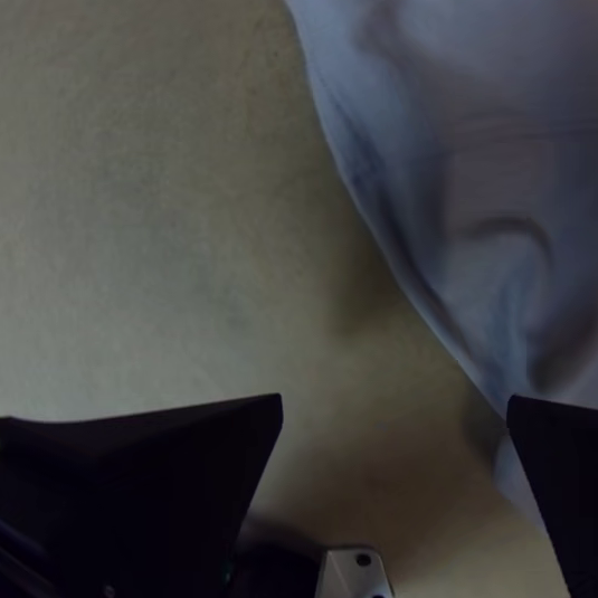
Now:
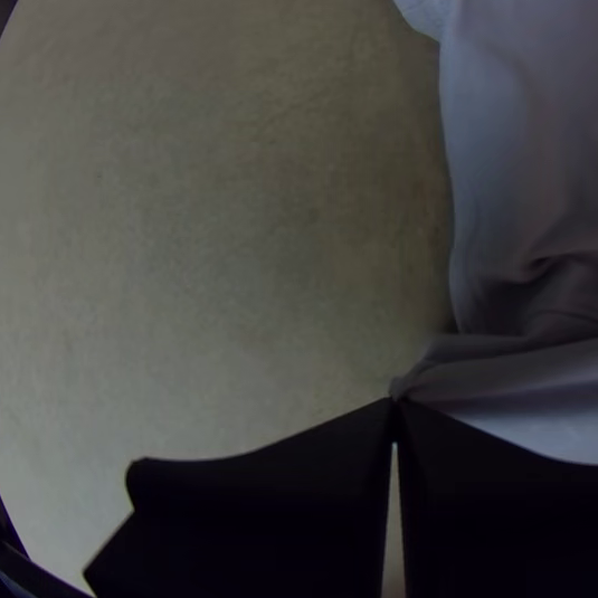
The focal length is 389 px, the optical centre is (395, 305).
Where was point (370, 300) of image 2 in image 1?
[217, 130]
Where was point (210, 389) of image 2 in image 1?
[99, 255]
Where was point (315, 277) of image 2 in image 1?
[171, 124]
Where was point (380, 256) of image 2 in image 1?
[224, 90]
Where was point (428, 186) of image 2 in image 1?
[266, 22]
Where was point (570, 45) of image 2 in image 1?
out of view
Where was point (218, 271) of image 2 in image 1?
[101, 146]
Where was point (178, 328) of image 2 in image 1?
[75, 206]
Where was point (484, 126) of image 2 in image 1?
out of view
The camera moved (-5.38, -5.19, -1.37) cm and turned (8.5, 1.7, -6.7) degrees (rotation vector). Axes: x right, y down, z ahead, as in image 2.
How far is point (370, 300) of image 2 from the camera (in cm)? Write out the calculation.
Match in image 1: (217, 130)
Lens distortion: too large to triangulate
Depth by eye ≈ 14.3 cm
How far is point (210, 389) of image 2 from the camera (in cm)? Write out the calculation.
Match in image 1: (99, 255)
Lens distortion: too large to triangulate
Depth by eye ≈ 14.3 cm
